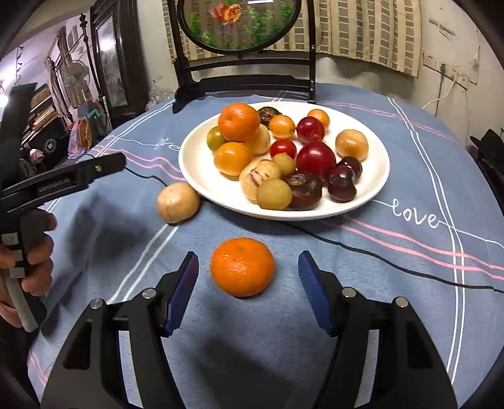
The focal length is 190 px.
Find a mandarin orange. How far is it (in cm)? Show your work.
Position in the image: (242, 266)
Edges: (209, 267), (275, 267)
Size in pixels = 275 - 209 = 66 px
True size ≈ 4.4 cm
Depth = focal length × true size / size in pixels = 190 × 4.4 / 66 = 12.7 cm
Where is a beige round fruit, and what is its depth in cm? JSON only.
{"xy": [178, 203], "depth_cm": 17.3}
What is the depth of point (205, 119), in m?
0.351
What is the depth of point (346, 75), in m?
0.746
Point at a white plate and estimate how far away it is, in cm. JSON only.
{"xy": [371, 176], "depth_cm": 17.7}
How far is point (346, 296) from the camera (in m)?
0.070
